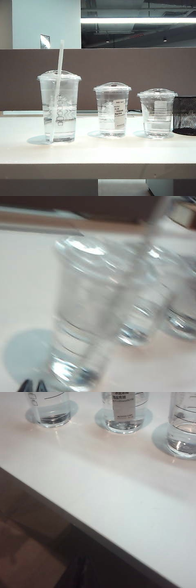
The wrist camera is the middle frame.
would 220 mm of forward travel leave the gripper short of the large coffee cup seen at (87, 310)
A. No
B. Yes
A. No
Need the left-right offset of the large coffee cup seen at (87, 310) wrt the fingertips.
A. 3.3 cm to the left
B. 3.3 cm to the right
B. 3.3 cm to the right
